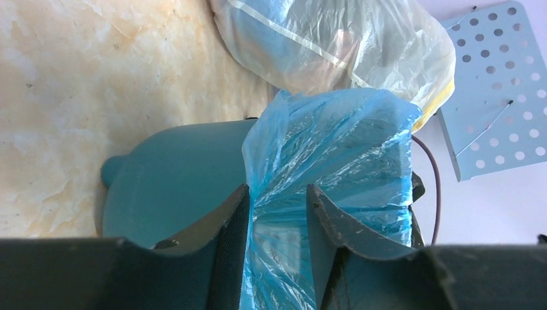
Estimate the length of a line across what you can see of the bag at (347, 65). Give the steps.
True size ~ 39.2 cm
Edges: (242, 65), (455, 65)
Apparent size = 455 - 242 = 213 px
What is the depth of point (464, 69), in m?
0.68
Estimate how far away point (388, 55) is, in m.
0.48
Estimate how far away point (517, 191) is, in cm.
75.8
